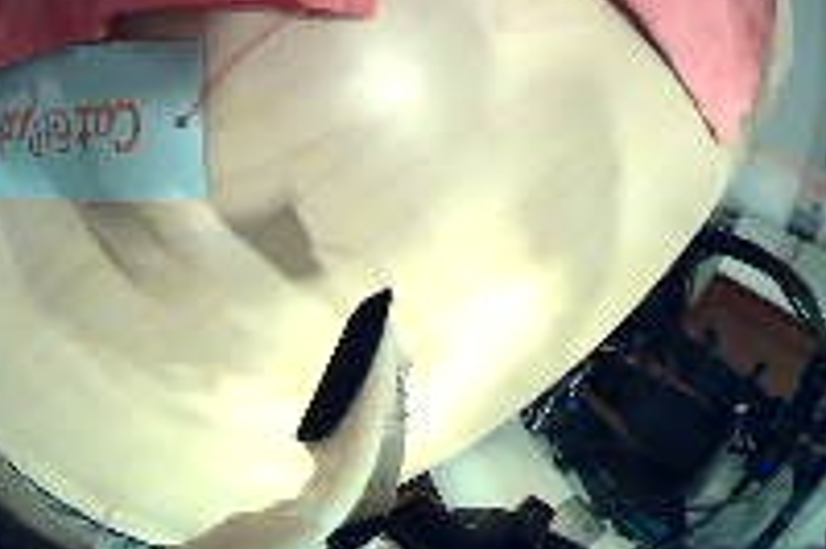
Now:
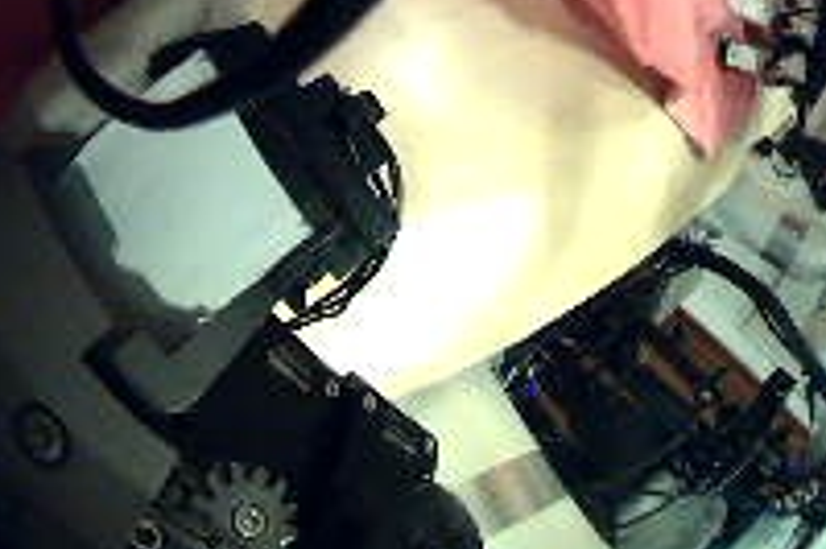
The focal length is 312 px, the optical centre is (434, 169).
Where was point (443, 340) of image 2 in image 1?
[455, 424]
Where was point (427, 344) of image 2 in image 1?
[439, 431]
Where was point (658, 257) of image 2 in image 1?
[681, 255]
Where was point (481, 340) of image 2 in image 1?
[496, 412]
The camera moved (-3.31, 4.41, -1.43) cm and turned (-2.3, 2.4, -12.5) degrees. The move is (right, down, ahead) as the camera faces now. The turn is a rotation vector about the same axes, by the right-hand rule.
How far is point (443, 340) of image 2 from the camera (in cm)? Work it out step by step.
Same point in image 1: (455, 424)
Lens distortion: too large to triangulate
Depth: about 18.0 cm
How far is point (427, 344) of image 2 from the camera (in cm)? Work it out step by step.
Same point in image 1: (439, 431)
Lens distortion: too large to triangulate
Depth: about 17.5 cm
